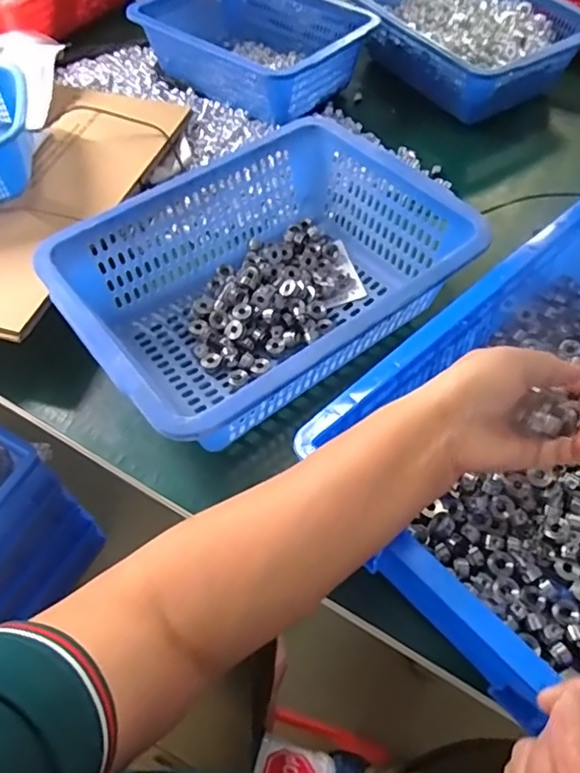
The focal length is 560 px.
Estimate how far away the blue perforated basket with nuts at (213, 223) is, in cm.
55.7
